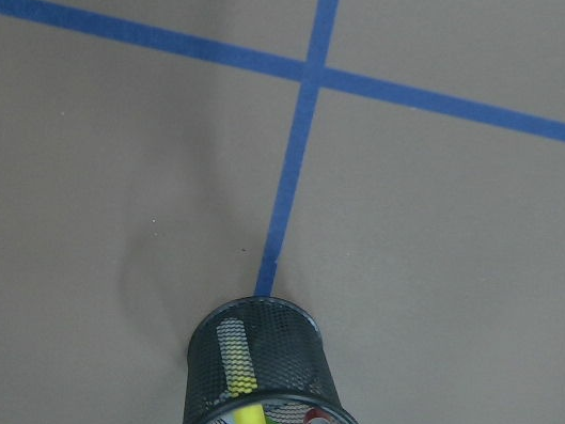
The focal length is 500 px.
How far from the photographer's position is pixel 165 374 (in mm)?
329

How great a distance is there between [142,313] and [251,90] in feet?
0.505

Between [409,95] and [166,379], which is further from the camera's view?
[166,379]

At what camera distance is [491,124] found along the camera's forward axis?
308mm

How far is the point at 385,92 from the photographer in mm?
293

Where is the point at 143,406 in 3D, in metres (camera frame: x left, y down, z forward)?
(0.094, 0.131, 0.334)

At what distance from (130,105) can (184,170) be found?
46mm

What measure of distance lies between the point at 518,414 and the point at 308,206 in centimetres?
25.0

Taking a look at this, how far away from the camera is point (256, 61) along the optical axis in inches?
10.96

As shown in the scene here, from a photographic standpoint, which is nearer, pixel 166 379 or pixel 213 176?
pixel 213 176

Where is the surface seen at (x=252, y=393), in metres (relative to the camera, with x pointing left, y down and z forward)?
(0.014, 0.088, 0.239)

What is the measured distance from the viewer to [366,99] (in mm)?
293

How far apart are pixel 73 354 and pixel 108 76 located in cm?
17.3

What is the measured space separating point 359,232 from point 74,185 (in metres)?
0.173

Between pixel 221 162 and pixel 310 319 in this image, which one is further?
pixel 310 319

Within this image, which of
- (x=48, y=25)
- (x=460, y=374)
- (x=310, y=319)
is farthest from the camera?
(x=460, y=374)

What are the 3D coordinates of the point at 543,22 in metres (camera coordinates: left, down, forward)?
(-0.156, -0.113, 0.294)

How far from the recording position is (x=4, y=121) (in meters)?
0.270

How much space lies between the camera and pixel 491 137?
311mm

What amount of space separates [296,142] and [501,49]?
0.443 ft

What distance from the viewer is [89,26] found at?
26.2cm

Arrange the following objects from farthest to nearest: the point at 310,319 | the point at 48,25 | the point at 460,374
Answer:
the point at 460,374
the point at 310,319
the point at 48,25

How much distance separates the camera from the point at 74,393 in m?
0.323
